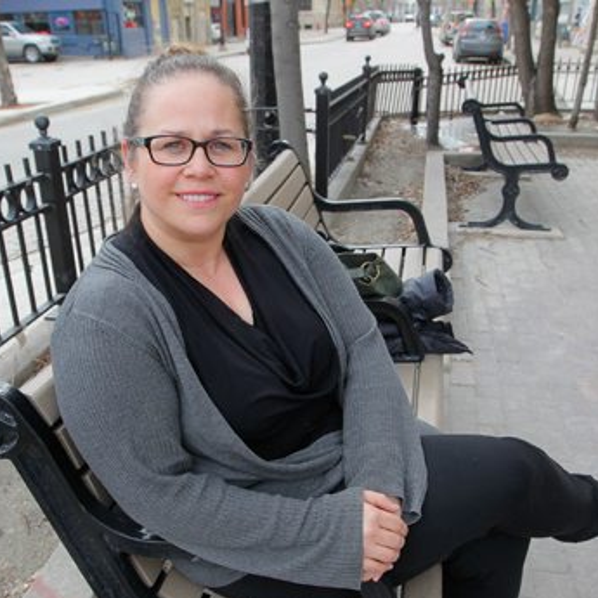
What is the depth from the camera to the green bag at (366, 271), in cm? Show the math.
Opposite edges: (337, 253), (399, 295)
Physical size across the view ≈ 28.6 cm
Size in the image = √((399 − 337)² + (295 − 253)²) = 75 px
Focal length ≈ 760 px
Distance = focal length × physical size / size in the image = 760 × 28.6 / 75 = 289.8 cm
